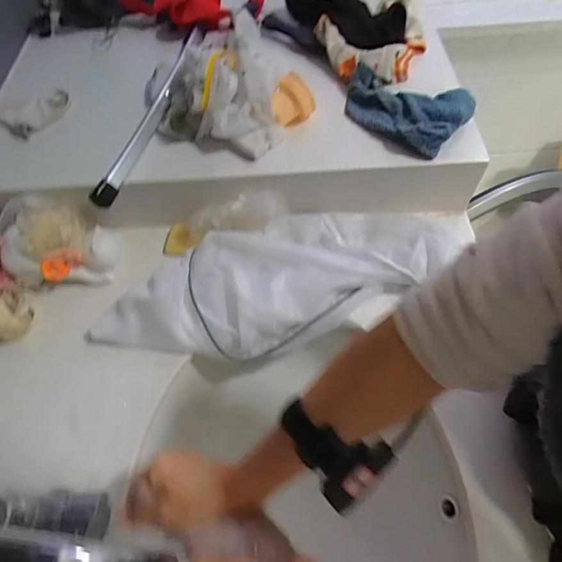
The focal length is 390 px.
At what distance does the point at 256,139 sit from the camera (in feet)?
1.690

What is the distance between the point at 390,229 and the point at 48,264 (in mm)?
455

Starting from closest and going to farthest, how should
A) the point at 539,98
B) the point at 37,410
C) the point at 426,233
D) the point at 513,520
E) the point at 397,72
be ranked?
the point at 513,520
the point at 37,410
the point at 426,233
the point at 397,72
the point at 539,98

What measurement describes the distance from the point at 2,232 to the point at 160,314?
0.756 ft

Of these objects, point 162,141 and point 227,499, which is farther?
point 162,141

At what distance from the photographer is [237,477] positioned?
0.343m

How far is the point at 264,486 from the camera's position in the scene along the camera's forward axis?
13.39 inches

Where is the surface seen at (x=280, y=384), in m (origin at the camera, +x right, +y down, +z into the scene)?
(-0.001, 0.159, 0.606)

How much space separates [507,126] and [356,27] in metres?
0.903

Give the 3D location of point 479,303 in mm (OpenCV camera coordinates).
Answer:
(123, 14, 245)

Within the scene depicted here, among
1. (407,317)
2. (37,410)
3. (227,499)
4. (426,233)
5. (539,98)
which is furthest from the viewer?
(539,98)

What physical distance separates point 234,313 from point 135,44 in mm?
516

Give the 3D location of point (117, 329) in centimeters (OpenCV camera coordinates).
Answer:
(-20.8, 6.1, 50.2)

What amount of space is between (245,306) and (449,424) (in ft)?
0.858

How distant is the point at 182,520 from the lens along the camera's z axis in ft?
1.081

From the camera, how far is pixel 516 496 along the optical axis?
40.1cm

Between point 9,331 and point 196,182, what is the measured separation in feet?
0.989

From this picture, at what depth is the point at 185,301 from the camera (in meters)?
0.485

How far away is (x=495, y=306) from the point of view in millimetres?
240

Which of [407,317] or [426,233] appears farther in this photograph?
[426,233]

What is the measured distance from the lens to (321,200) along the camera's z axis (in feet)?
1.806

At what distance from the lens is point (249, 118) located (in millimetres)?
503
